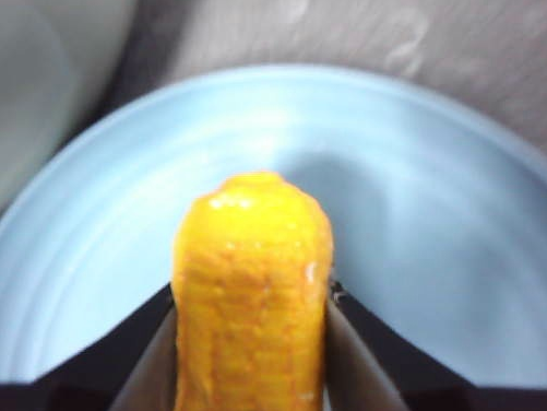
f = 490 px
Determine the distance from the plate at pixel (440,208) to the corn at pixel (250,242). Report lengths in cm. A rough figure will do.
Approximately 7 cm
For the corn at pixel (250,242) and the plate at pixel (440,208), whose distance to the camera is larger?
The plate
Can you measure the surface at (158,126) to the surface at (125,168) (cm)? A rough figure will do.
Approximately 2 cm
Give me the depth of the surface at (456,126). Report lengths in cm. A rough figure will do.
Approximately 13 cm
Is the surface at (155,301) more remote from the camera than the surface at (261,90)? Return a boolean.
False
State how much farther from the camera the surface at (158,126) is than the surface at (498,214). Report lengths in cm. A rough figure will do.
Approximately 2 cm
